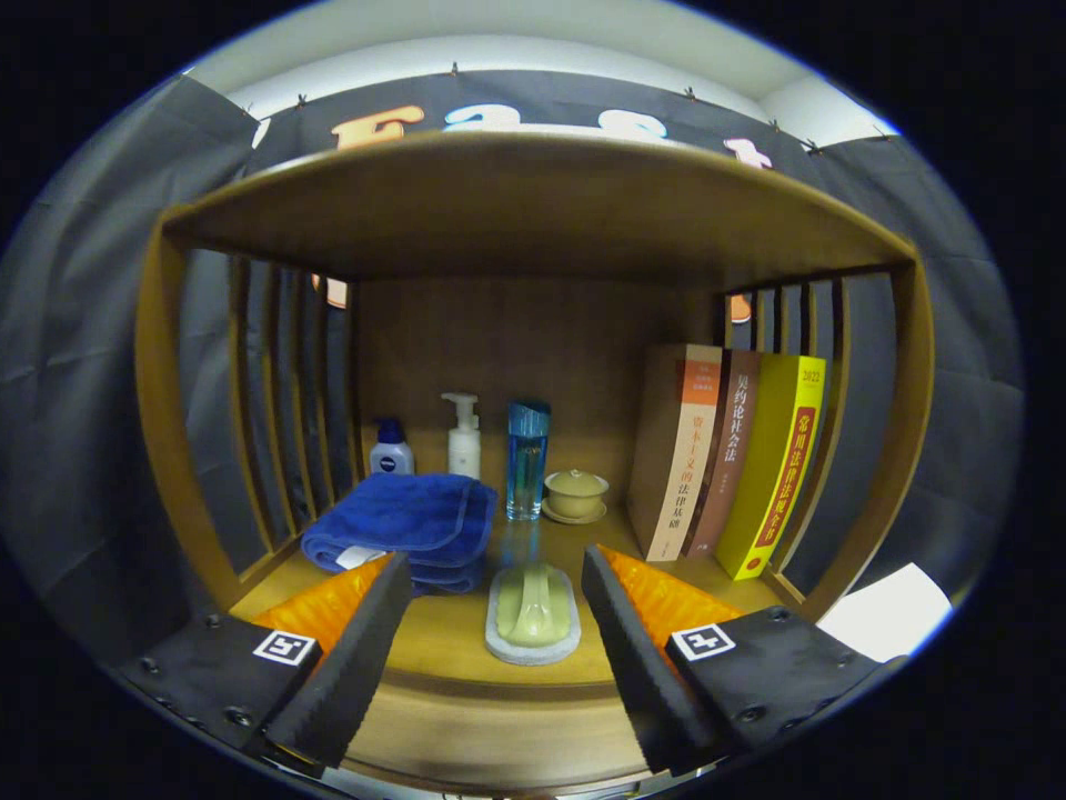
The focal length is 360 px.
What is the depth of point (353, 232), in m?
0.294
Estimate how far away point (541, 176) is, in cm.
19.2
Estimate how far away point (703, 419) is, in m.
0.343
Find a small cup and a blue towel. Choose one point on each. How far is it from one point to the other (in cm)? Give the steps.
Small cup: pixel (577, 487), depth ≈ 48.1 cm
Blue towel: pixel (420, 515), depth ≈ 37.0 cm
Gap across the image ≈ 19.4 cm
Depth gap = 48.1 − 37.0 = 11.1 cm
Distance = √(gap across the image² + depth gap²) = √(19.4² + 11.1²) = 22.4 cm
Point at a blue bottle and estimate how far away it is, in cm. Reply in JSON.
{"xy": [529, 412], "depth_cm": 46.9}
